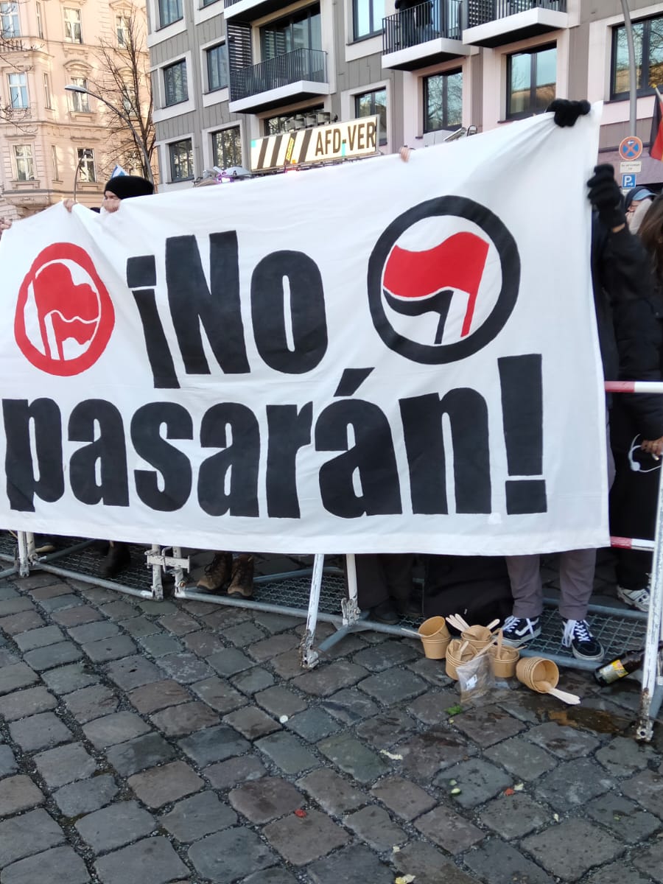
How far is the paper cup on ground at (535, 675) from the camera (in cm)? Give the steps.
Edge pixels: (515, 675), (559, 675)
True span ≈ 17.5 cm
Apparent span = 559 - 515 = 44 px
Focal length ≈ 810 px
Depth = focal length * true span / apparent span = 810 * 17.5 / 44 = 322.2 cm
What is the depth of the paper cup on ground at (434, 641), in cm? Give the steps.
Edge pixels: (434, 616), (434, 660)
True span ≈ 18.9 cm
Apparent span = 660 - 616 = 44 px
Depth = focal length * true span / apparent span = 810 * 18.9 / 44 = 347.9 cm
